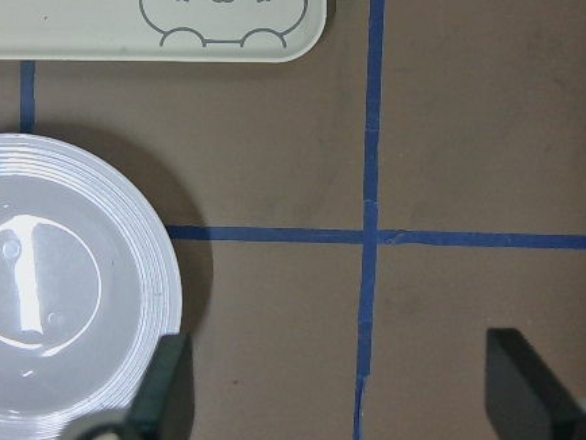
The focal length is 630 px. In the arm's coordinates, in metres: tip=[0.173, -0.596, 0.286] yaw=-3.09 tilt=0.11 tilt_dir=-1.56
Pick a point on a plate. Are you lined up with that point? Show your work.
Plate: at (19, 293)
Going straight down, the gripper lands at: (307, 211)
Offset right in the picture ≈ -0.206 m
Offset up in the picture ≈ -0.054 m
Picture right, in the arm's axes = (cos(yaw), sin(yaw)) = (cos(-3.09), sin(-3.09)) = (-0.999, -0.052)
Picture up, in the arm's axes = (-sin(yaw), cos(yaw)) = (0.052, -0.999)
Move = offset right · picture right + offset up · picture up = -0.206 · (-0.999, -0.052) + (-0.054) · (0.052, -0.999) = (0.203, 0.065) m
Target = tip + move = (0.173, -0.596) + (0.203, 0.065) = (0.376, -0.531) m
Length of the move = √(0.203² + 0.065²) = 0.213 m
Lined up (within 0.02 m)? 0.213 ≥ 0.02, so no
